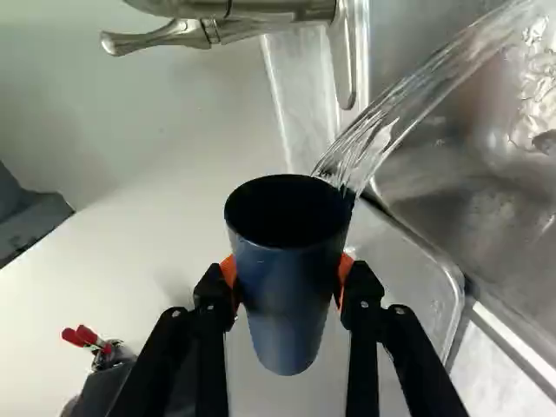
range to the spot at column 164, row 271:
51 cm
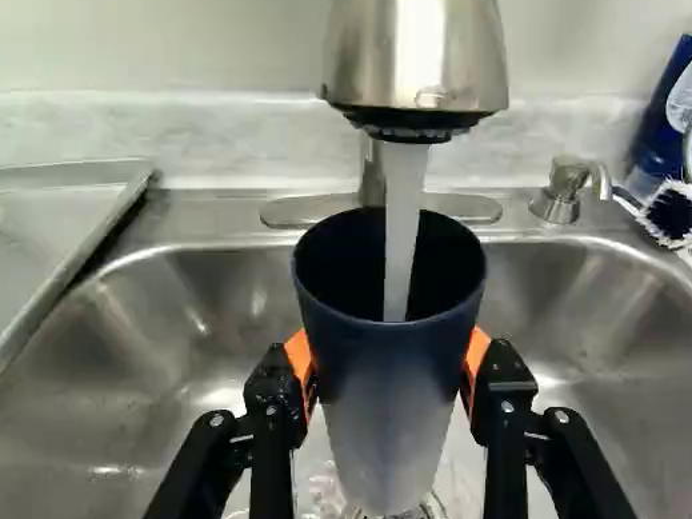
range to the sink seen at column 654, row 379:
27 cm
